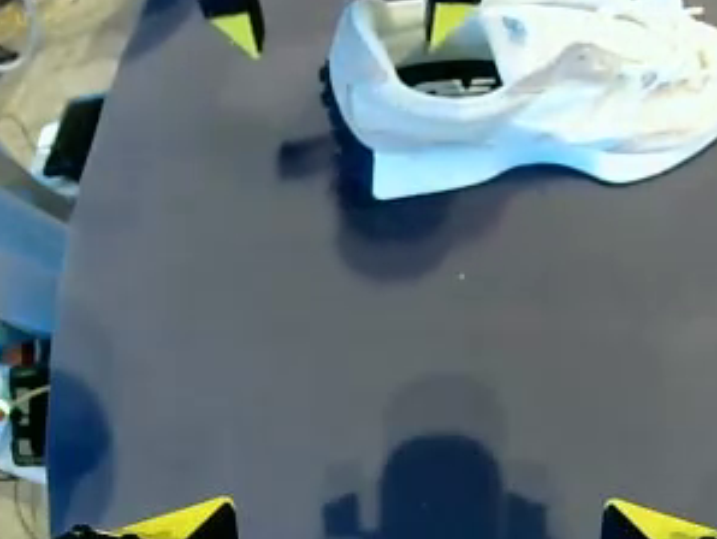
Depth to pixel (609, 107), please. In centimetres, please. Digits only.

24.2

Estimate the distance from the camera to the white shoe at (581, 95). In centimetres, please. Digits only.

23.3

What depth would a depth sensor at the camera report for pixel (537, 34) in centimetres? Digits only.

23.9

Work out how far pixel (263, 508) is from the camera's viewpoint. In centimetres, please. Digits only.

27.9

